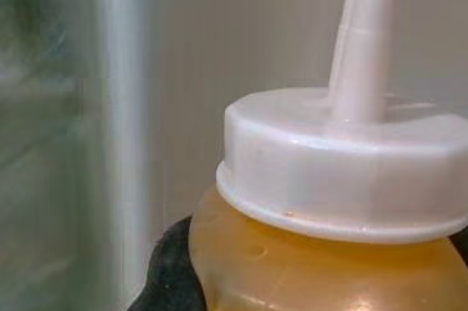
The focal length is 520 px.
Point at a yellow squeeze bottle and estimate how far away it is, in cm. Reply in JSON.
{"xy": [345, 305], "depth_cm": 5.7}
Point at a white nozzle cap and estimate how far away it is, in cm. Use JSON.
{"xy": [347, 163], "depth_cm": 5.6}
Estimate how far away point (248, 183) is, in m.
0.06
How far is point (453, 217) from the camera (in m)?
0.06
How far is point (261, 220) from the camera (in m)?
0.06
